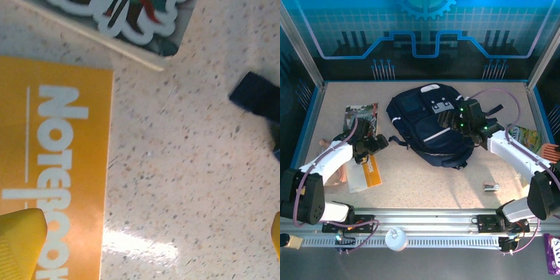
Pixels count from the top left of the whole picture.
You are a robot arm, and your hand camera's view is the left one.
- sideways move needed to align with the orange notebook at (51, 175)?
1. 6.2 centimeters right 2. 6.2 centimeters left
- 2
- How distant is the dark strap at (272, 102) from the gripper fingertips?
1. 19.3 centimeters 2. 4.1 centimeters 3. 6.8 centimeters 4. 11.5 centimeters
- 4
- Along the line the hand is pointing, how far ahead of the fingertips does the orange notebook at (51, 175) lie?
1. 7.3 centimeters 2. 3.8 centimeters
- 2
